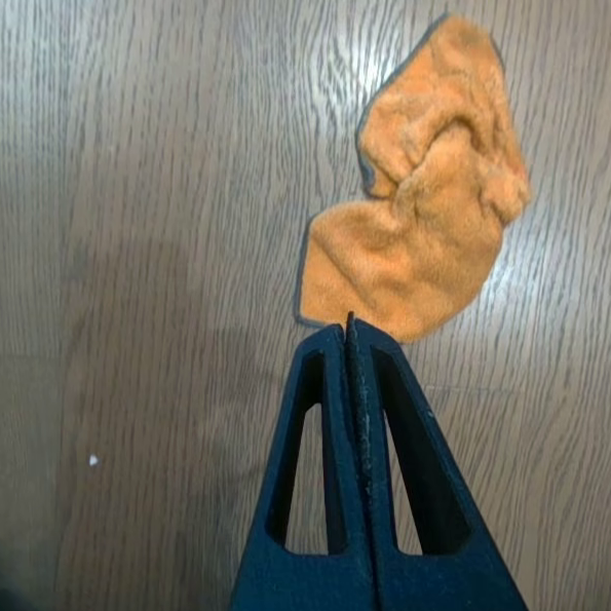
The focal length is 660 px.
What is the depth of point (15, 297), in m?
0.53
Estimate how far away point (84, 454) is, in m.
0.55
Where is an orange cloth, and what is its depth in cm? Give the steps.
Position in the image: (402, 247)
Edge pixels: (362, 158), (502, 229)
Apparent size = sqrt((502 - 362)**2 + (229 - 158)**2) = 157 px
True size ~ 11.8 cm
Depth = focal length * true size / apparent size = 660 * 11.8 / 157 = 49.6 cm
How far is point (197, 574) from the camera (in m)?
0.56
